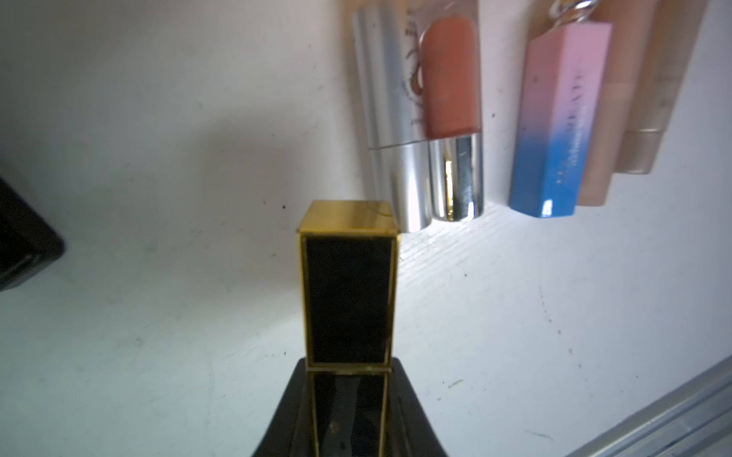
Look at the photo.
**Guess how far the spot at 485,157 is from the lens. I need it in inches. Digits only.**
4.8

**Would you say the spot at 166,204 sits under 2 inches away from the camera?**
Nope.

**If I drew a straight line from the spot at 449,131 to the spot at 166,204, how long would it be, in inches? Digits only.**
4.6

